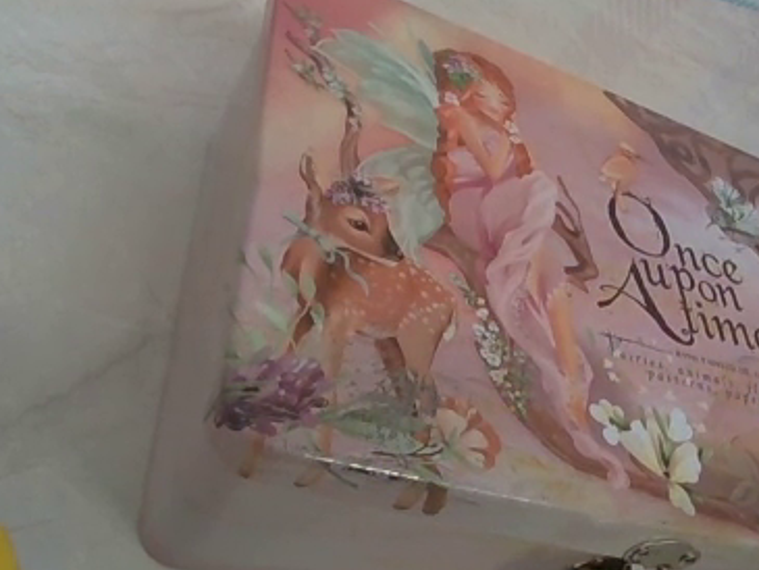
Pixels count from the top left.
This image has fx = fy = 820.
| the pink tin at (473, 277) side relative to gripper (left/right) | right |
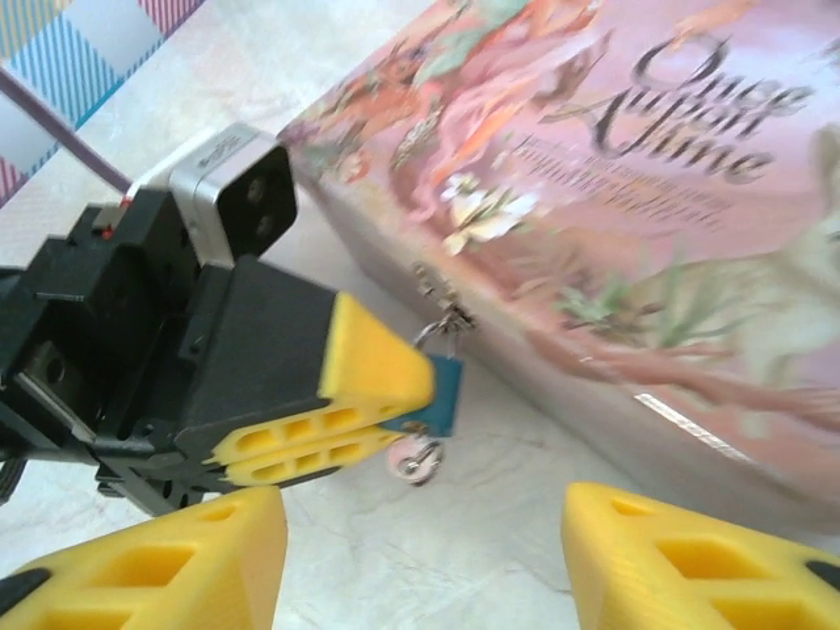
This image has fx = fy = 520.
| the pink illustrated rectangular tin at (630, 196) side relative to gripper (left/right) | right |
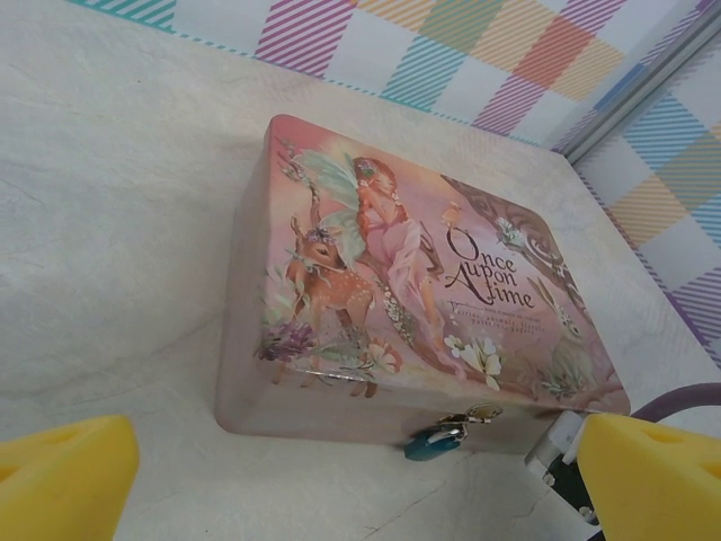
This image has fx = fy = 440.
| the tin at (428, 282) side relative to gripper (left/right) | right |
